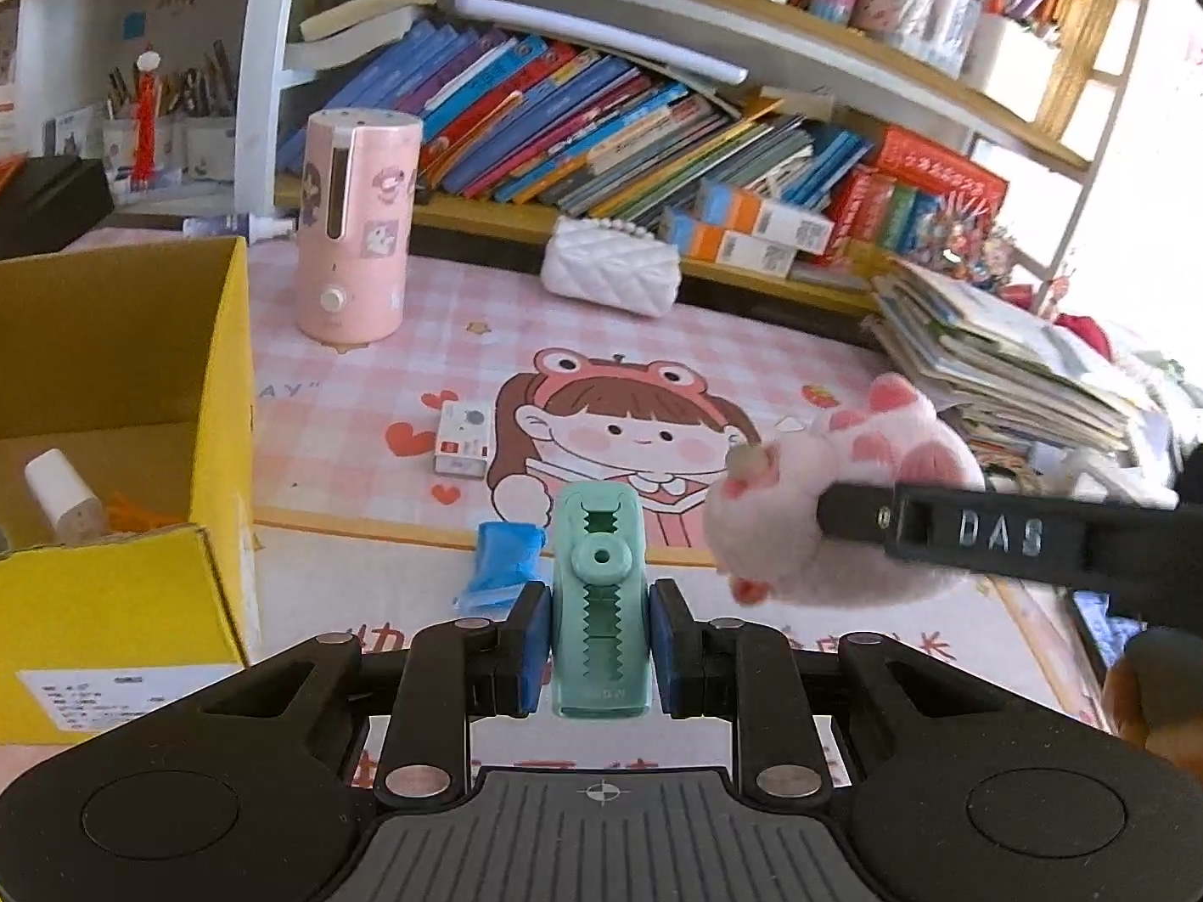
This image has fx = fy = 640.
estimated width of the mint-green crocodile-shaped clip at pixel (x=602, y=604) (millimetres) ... 18
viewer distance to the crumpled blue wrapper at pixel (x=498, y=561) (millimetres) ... 287
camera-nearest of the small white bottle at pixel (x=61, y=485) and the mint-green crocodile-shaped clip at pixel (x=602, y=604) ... mint-green crocodile-shaped clip
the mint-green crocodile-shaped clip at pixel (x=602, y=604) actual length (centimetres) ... 5.0
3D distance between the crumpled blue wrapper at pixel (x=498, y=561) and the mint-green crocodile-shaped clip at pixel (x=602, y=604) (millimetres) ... 171
